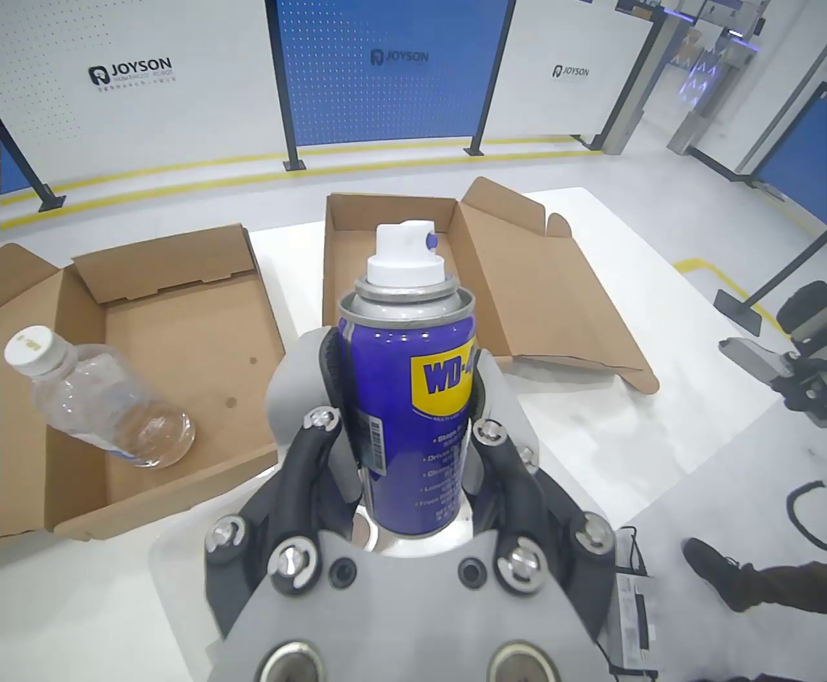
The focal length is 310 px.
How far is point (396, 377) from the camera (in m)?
0.10
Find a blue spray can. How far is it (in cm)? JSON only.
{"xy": [406, 325], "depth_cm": 9.2}
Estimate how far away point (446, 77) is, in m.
2.05
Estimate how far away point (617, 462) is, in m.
0.37
